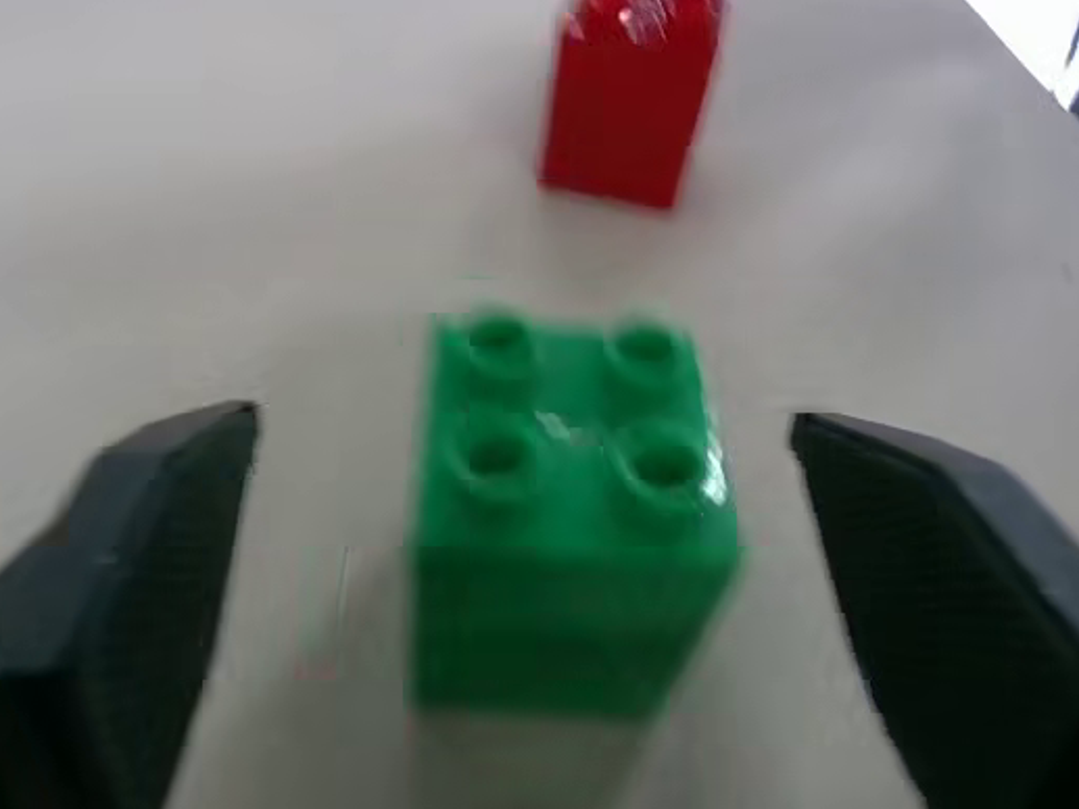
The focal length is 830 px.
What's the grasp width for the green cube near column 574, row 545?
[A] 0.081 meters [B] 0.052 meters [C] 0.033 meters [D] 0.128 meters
C
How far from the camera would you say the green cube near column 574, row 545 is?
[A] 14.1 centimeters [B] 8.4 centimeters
B
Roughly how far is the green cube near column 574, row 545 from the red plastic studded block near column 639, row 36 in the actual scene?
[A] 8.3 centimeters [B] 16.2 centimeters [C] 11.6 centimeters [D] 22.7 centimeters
C
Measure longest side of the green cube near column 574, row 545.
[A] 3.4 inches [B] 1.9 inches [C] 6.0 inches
B
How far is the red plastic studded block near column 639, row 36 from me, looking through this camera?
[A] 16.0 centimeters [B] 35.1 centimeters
A
